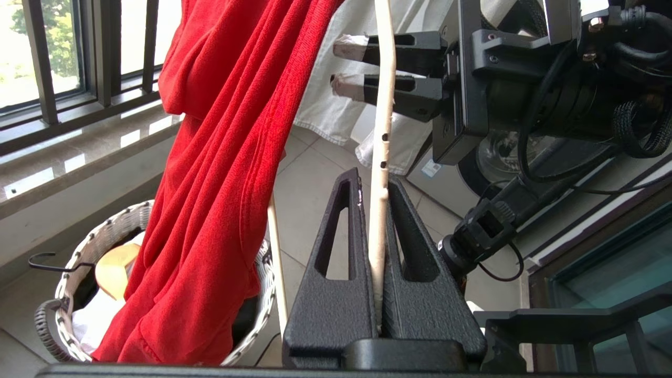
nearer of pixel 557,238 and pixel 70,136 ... pixel 70,136
